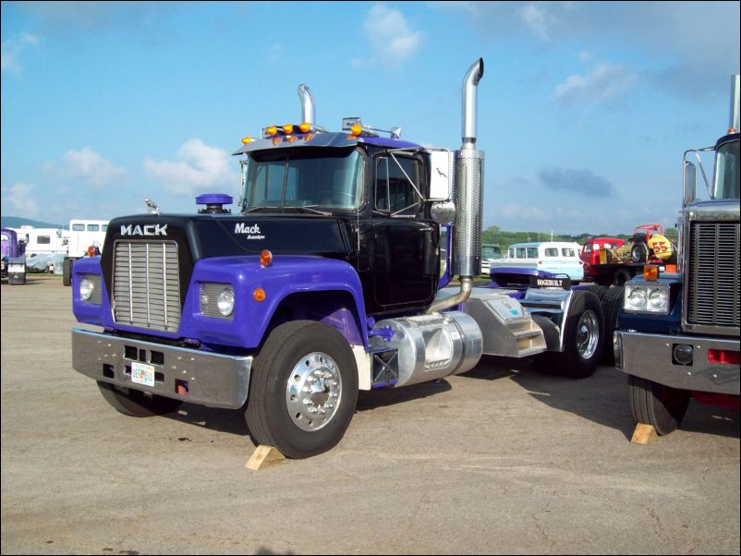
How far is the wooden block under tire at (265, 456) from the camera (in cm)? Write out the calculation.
Endpoints: (244, 466), (282, 454)
Real size ≈ 29.6 cm
Size in pixels = sqrt((282 - 244)^2 + (466 - 454)^2) = 40 px
Focal length ≈ 720 px
Depth = focal length * real size / size in pixels = 720 * 29.6 / 40 = 532.8 cm
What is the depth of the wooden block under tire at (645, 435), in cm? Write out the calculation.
Endpoints: (631, 435), (657, 435)
Real size ≈ 21.4 cm
Size in pixels = 657 - 631 = 26 px
Depth = focal length * real size / size in pixels = 720 * 21.4 / 26 = 592.6 cm
